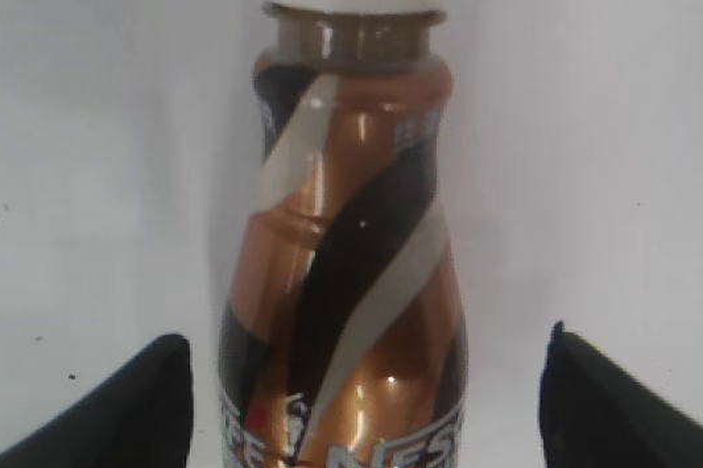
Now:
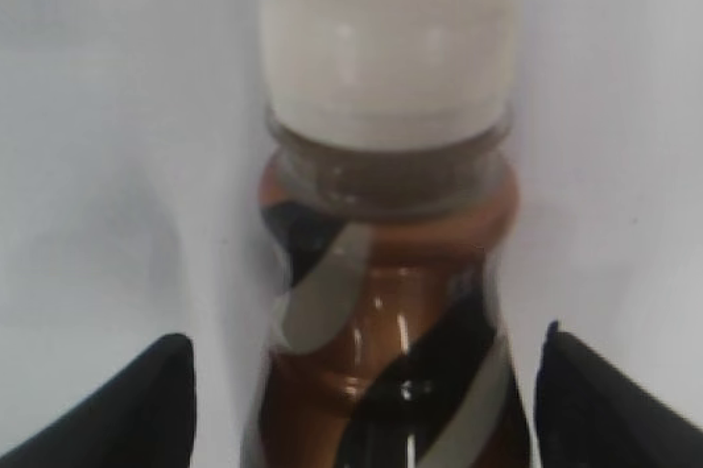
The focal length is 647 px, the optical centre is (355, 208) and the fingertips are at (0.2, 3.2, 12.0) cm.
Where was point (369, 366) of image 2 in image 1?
[330, 206]
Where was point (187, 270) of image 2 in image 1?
[185, 180]
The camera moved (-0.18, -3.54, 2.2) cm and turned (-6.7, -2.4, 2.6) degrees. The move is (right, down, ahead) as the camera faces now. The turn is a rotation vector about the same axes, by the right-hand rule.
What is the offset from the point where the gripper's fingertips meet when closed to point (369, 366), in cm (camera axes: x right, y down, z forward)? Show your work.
Match in image 1: (330, 206)
Lens distortion: small
Corrected for the turn = (330, 206) rotated by (6.7, 2.4, -2.6) degrees = (355, 131)
Disparity in y = 131 - 366 = -235 px
Pixels from centre = 131 - 208 = -77 px
Depth = (focal length · move down - pixels from centre · move ahead) / disparity = (647 · (-3.54) - (-77) · 2.2) / (-235) = (-2290.38 - (-169.4)) / (-235) = -2120.98 / (-235) = 9.0 cm
Right of the camera = (x - centre x) · depth / focal length = (369 - 355) · 9.0 / 647 = 0.2 cm
Down from the camera = (y - centre y) · depth / focal length = (366 - 208) · 9.0 / 647 = 2.2 cm
From the fingertips = (right, down, depth) - fingertips = (0.2, 2.2, 9.0) - (0.2, 3.2, 12.0) = (0.0, -1.0, -3.0) cm
Between the fingers? no
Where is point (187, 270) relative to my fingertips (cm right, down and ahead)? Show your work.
Match in image 1: (185, 180)
Lens distortion: small
Corrected for the turn = (185, 180) rotated by (6.7, 2.4, -2.6) degrees = (209, 111)
Disparity in y = 111 - 270 = -159 px
Pixels from centre = 111 - 208 = -97 px
Depth = (focal length · move down - pixels from centre · move ahead) / disparity = (647 · (-3.54) - (-97) · 2.2) / (-159) = (-2290.38 - (-213.4)) / (-159) = -2076.98 / (-159) = 13.1 cm
Right of the camera = (x - centre x) · depth / focal length = (187 - 355) · 13.1 / 647 = -3.4 cm
Down from the camera = (y - centre y) · depth / focal length = (270 - 208) · 13.1 / 647 = 1.3 cm
From the fingertips = (right, down, depth) - fingertips = (-3.4, 1.3, 13.1) - (0.2, 3.2, 12.0) = (-3.6, -1.9, 1.1) cm
Between the fingers? no
